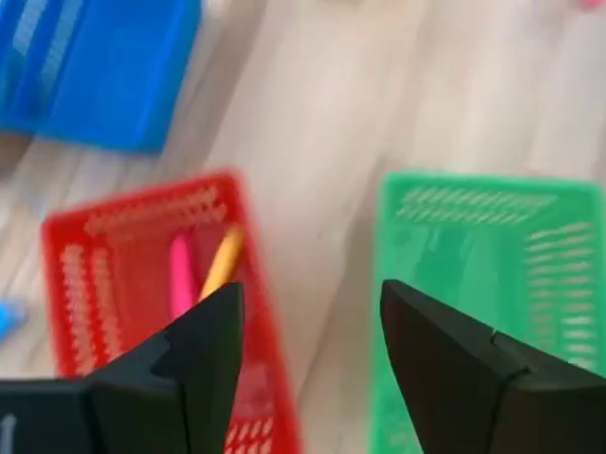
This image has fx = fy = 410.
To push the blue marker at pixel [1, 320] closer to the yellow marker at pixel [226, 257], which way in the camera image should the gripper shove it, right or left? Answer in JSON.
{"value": "right"}
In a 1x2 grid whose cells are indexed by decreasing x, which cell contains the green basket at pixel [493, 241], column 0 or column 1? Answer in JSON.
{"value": "column 0"}
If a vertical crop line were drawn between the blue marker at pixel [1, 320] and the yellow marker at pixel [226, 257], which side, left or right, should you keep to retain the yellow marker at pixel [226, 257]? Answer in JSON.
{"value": "right"}
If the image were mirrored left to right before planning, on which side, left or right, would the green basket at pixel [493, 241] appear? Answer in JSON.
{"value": "left"}
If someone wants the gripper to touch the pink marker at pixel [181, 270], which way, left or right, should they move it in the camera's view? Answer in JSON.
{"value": "left"}
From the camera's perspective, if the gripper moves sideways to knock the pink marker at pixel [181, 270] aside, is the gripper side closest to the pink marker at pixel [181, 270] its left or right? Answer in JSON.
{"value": "left"}
